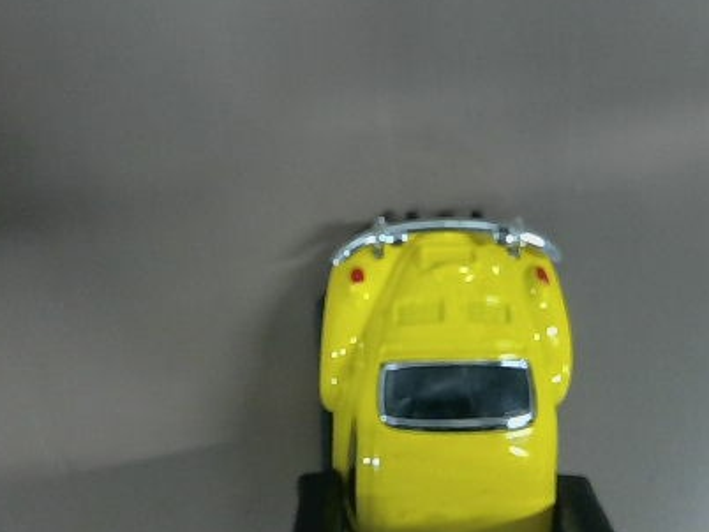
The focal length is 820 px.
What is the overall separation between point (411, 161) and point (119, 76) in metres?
0.05

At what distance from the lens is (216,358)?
165 mm

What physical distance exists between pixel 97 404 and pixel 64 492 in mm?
23

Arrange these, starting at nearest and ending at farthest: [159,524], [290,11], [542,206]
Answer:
[290,11] → [542,206] → [159,524]

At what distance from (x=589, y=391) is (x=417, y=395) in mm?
55

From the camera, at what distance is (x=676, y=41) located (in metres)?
0.15

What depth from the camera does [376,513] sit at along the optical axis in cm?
14.3

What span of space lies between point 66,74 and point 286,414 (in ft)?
0.26

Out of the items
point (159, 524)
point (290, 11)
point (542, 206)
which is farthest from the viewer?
point (159, 524)

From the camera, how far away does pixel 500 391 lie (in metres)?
0.14

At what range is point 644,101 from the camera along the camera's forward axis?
15.2cm

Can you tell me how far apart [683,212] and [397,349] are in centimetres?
6.6

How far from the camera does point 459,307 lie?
147 millimetres

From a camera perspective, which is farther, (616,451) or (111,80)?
(616,451)

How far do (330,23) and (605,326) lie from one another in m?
0.09

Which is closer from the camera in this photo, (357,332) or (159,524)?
(357,332)

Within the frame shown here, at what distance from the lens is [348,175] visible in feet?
0.50

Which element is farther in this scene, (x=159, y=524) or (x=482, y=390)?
(x=159, y=524)

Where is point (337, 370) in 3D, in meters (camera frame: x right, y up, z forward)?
(-0.003, -0.019, 0.151)

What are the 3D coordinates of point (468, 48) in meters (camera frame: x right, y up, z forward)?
(0.020, 0.039, 0.145)

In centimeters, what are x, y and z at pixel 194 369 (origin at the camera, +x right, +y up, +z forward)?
(-3.2, -2.1, 16.6)

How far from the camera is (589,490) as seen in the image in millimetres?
146

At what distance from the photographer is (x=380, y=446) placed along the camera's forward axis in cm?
14.2
